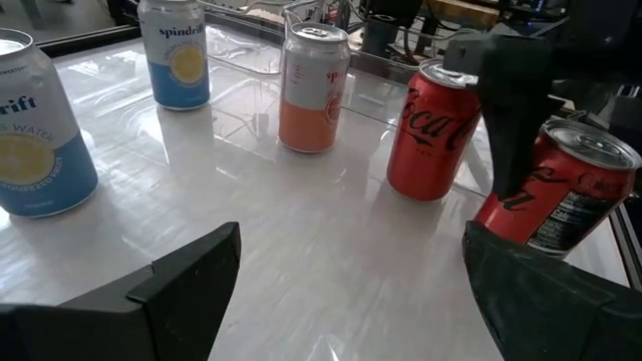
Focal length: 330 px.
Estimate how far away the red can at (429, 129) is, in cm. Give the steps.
True size ≈ 6.2 cm
Edges: (399, 121), (470, 140)
Size in pixels = √((470 - 399)² + (140 - 121)²) = 73 px
Depth = focal length × true size / size in pixels = 330 × 6.2 / 73 = 28.0 cm
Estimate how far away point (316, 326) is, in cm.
22.0
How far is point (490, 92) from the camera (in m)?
0.191
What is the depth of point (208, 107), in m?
0.419
